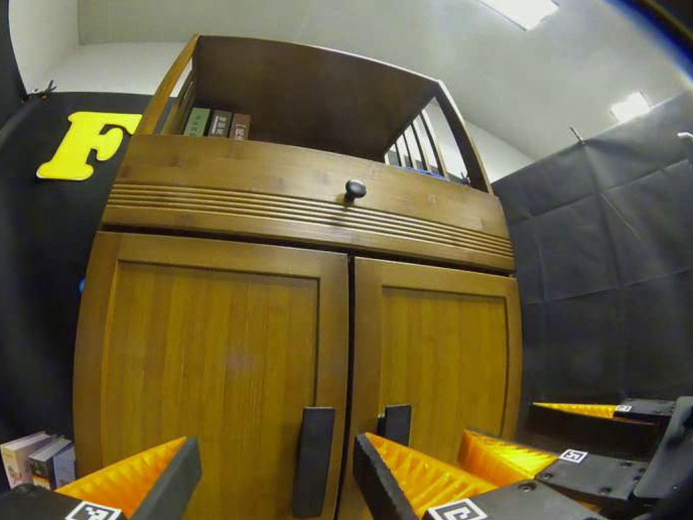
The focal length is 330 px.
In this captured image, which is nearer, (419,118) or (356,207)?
(356,207)

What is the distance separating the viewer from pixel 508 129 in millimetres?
2236

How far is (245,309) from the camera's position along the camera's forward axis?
0.304 m

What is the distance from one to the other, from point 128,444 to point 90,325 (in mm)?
142

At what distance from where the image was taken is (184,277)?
0.947ft

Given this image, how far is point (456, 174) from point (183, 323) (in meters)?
1.544

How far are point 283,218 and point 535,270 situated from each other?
120.5 cm

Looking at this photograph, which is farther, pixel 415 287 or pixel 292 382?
pixel 415 287

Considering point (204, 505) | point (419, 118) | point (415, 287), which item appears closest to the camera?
point (204, 505)

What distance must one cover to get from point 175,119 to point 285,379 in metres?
0.576

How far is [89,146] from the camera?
2.174 feet

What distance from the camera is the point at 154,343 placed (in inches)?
10.07

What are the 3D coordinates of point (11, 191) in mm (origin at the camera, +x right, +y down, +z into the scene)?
(-859, -249, 487)

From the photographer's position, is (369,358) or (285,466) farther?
(369,358)

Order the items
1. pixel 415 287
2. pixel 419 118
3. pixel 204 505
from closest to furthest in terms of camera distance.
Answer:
pixel 204 505
pixel 415 287
pixel 419 118

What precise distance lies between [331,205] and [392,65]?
21.74 inches

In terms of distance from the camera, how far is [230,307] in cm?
29.8

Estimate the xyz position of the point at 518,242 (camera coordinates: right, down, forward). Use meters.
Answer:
(0.766, -0.103, 1.284)

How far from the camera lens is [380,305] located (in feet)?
1.187

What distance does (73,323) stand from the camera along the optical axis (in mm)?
511

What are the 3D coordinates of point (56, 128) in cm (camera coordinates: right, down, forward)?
(-84.7, -51.4, 61.7)

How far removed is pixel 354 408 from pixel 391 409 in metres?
0.044

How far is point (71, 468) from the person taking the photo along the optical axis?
224mm
